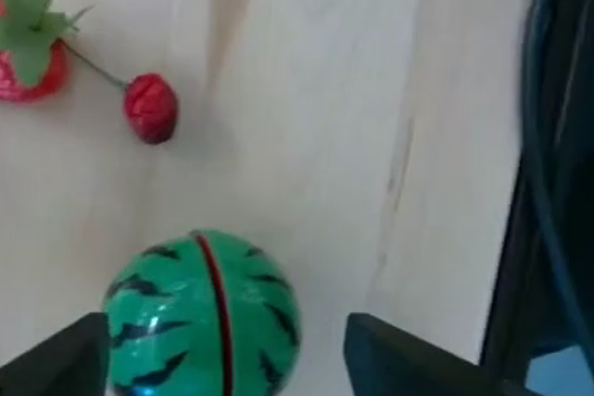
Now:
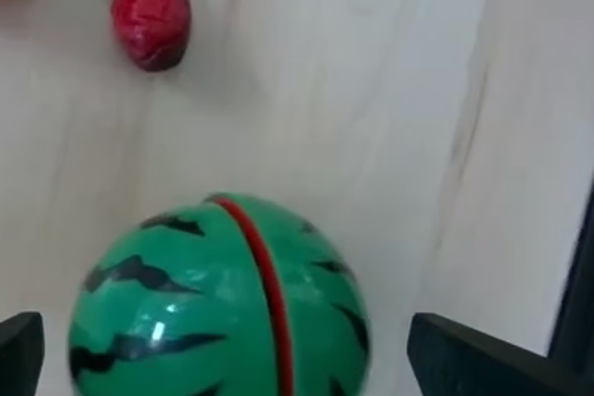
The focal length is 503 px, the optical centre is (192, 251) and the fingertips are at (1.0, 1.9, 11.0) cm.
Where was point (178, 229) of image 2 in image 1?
[164, 256]
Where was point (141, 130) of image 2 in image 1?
[146, 184]
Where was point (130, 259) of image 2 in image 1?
[133, 276]
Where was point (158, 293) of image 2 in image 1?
[152, 298]
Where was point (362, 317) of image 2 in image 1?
[289, 313]
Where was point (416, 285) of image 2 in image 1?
[365, 289]
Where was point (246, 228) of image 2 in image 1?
[208, 254]
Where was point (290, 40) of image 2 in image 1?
[253, 113]
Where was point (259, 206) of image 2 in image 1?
[219, 239]
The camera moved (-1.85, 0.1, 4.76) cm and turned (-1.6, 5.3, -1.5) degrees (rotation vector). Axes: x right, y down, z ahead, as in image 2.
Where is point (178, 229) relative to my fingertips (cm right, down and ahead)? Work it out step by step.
Match in image 1: (164, 256)
Lens distortion: small
Without the rotation = (164, 256) rotated by (1.6, -5.3, 1.5) degrees = (117, 241)
Shift in x = 117 - 178 = -61 px
Pixels from centre = 117 - 192 = -75 px
Depth = (focal length * move right - pixels from centre * move ahead) / shift = (503 * (-1.85) - (-75) * 4.76) / (-61) = (-930.55 - (-357)) / (-61) = -573.55 / (-61) = 9.4 cm
Right of the camera = (x - centre x) * depth / focal length = (178 - 192) * 9.4 / 503 = -0.3 cm
Down from the camera = (y - centre y) * depth / focal length = (229 - 251) * 9.4 / 503 = -0.4 cm
From the fingertips = (right, down, depth) - fingertips = (-0.3, -0.4, 9.4) - (1.0, 1.9, 11.0) = (-1.3, -2.3, -1.6) cm
Between the fingers? no
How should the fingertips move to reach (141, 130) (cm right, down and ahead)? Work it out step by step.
Match in image 1: (146, 184)
Lens distortion: small
Without the rotation = (146, 184) rotated by (1.6, -5.3, 1.5) degrees = (100, 167)
Shift in x = 100 - 141 = -41 px
Pixels from centre = 100 - 192 = -92 px
Depth = (focal length * move right - pixels from centre * move ahead) / shift = (503 * (-1.85) - (-92) * 4.76) / (-41) = (-930.55 - (-437.92)) / (-41) = -492.63 / (-41) = 12.0 cm
Right of the camera = (x - centre x) * depth / focal length = (141 - 192) * 12.0 / 503 = -1.2 cm
Down from the camera = (y - centre y) * depth / focal length = (130 - 251) * 12.0 / 503 = -2.9 cm
From the fingertips = (right, down, depth) - fingertips = (-1.2, -2.9, 12.0) - (1.0, 1.9, 11.0) = (-2.2, -4.8, 1.0) cm
Between the fingers? no
